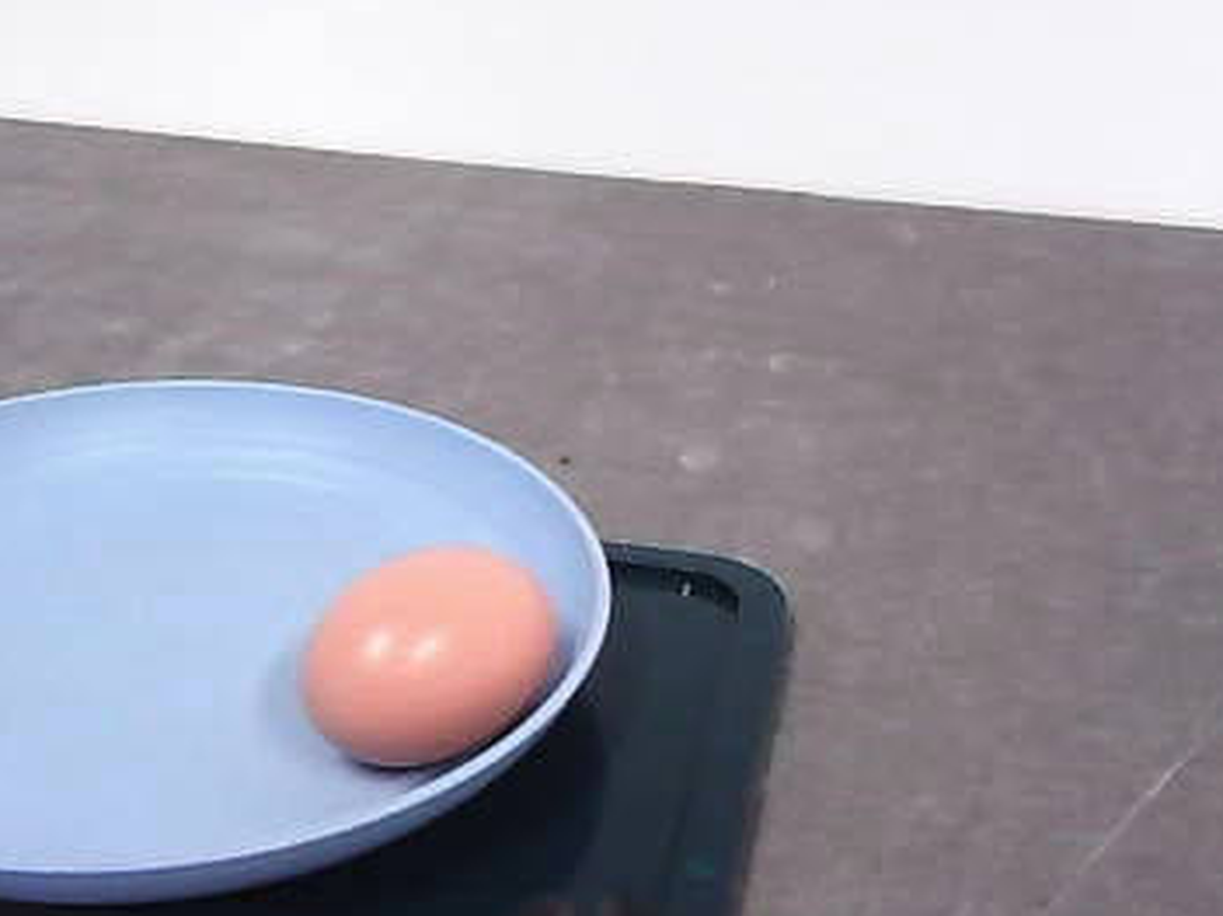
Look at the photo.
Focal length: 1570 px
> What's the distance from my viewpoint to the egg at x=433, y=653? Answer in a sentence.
The range from the camera to the egg at x=433, y=653 is 31.9 cm.
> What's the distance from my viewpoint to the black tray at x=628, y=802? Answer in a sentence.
The camera is separated from the black tray at x=628, y=802 by 33.5 cm.
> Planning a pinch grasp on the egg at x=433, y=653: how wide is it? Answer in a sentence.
Width-wise, the egg at x=433, y=653 comes in at 5.1 cm.
